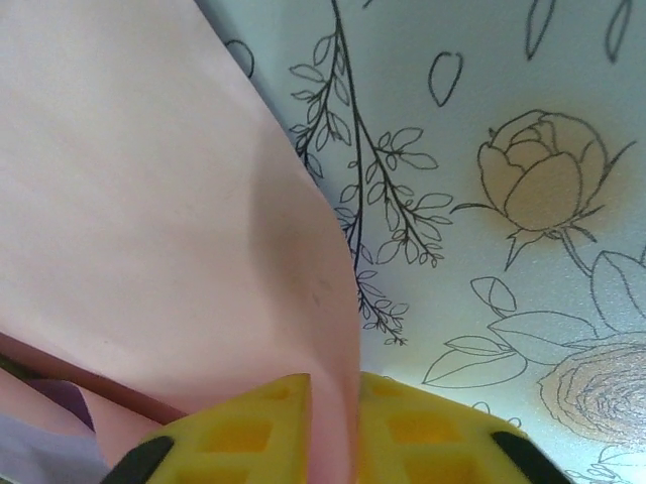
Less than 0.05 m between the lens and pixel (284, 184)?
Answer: No
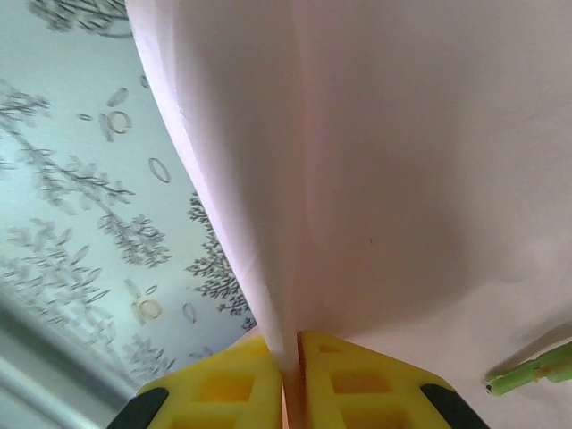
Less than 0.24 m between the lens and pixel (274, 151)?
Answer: Yes
